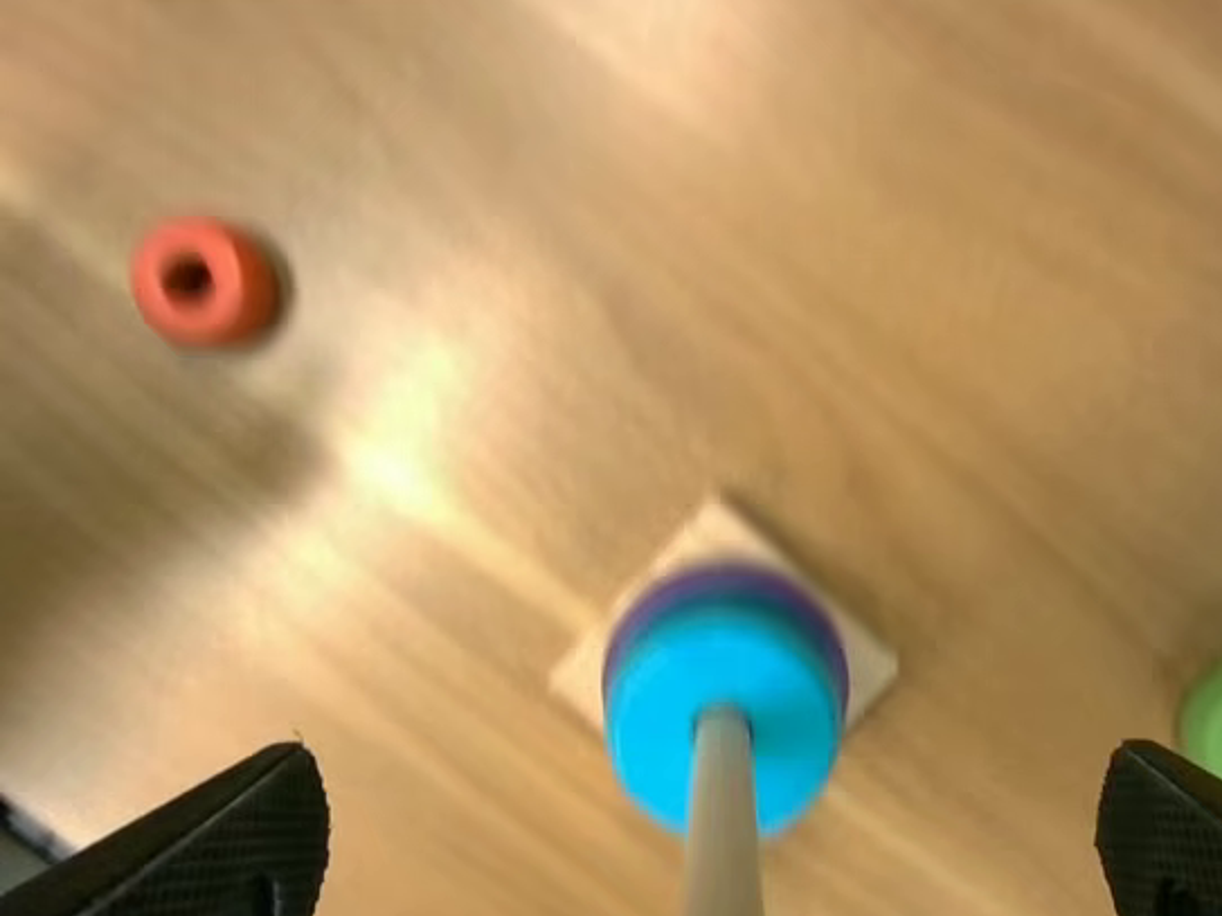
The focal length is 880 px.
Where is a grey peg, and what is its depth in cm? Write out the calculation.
Pixel: (721, 876)
Edge pixels: (685, 857), (759, 857)
Size in pixels = 759 - 685 = 74 px
Physical size ≈ 1.3 cm
Distance = focal length · physical size / size in pixels = 880 · 1.3 / 74 = 15.5 cm
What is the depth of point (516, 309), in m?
0.30
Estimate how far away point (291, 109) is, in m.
0.30
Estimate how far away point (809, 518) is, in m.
0.30
